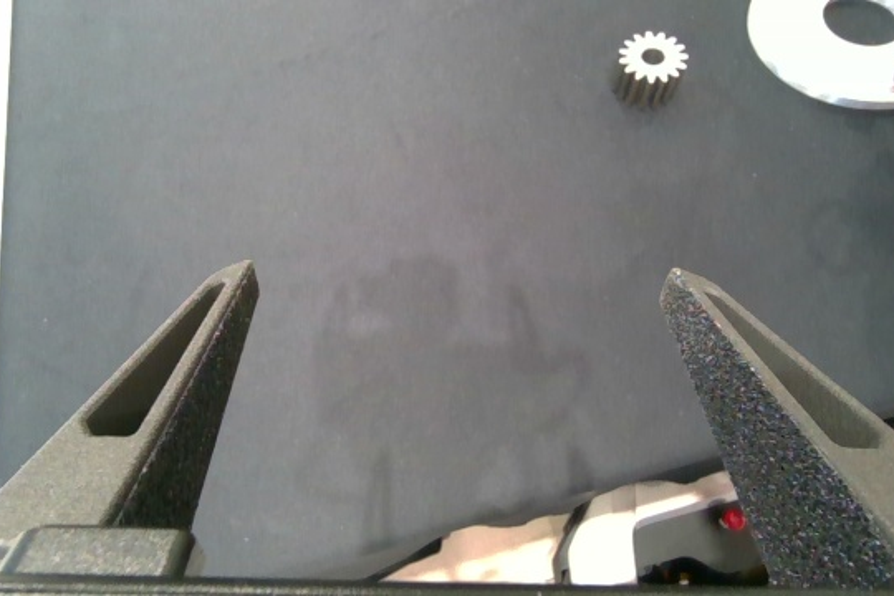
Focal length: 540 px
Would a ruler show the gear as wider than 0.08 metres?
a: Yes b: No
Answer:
b
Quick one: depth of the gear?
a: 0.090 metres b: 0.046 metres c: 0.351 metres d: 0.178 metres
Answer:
c
